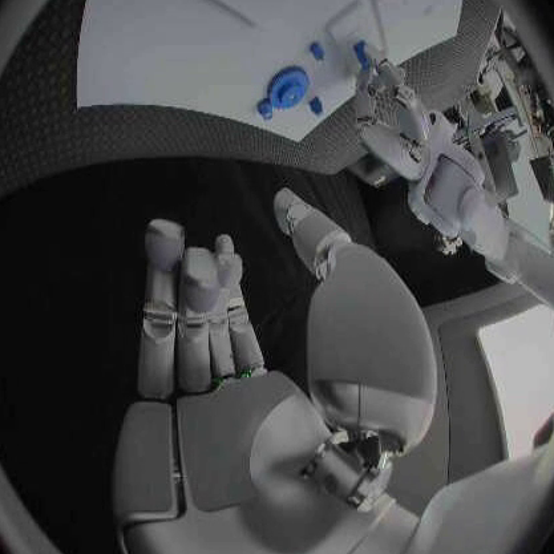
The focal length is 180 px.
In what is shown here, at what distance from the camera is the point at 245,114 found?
0.741 ft

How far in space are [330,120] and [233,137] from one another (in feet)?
0.733

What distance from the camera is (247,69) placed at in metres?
0.153

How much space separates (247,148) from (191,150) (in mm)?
117

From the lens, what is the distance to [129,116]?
123mm

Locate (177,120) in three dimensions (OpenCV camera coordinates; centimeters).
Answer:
(-12.6, -16.1, 17.2)

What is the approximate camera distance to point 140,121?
0.455ft

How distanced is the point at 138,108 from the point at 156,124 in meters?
0.034

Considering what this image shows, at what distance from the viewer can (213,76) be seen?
0.465ft

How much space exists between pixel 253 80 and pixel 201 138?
10.9 centimetres

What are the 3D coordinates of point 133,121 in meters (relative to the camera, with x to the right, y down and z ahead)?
(-0.163, -0.143, 0.133)

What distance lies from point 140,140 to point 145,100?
0.187ft

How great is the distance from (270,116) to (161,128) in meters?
0.152

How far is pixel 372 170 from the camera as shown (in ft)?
4.670

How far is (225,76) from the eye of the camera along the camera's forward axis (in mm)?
149

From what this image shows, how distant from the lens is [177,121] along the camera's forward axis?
0.174m

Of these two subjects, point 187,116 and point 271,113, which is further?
point 271,113

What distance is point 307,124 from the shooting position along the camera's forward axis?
31.6 centimetres

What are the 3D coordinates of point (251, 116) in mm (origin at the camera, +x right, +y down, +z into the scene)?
(-37, -202, 235)
